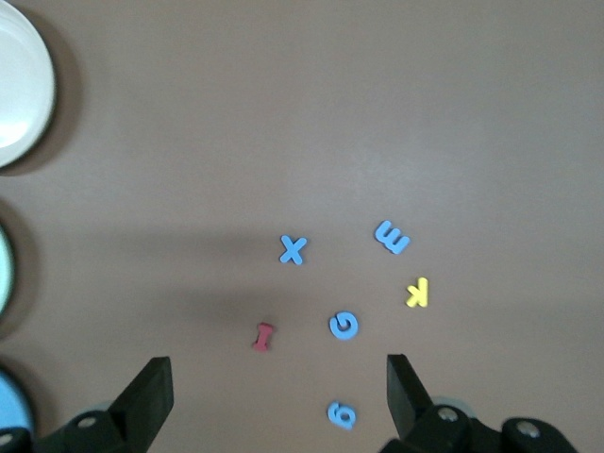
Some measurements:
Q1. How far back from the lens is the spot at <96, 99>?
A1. around 42.8 centimeters

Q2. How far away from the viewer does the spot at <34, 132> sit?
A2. around 41.4 centimeters

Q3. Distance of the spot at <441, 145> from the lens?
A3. around 41.7 centimeters

